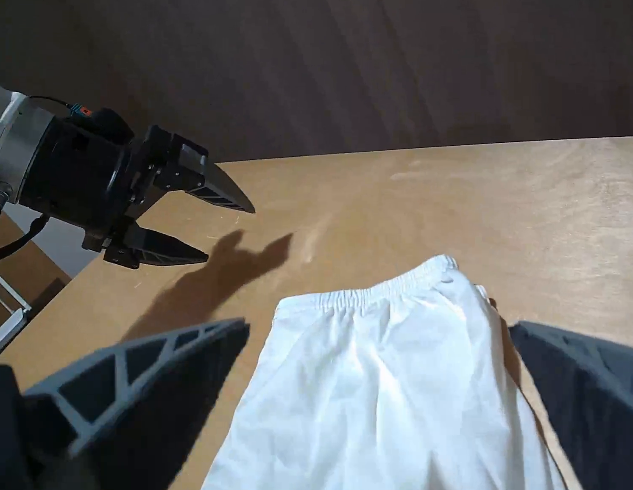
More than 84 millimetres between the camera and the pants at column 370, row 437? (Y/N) Y
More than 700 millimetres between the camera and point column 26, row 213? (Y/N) Y
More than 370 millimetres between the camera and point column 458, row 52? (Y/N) Y
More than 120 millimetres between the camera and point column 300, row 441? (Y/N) Y
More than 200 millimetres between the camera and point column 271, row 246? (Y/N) Y
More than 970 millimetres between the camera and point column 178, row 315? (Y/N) N
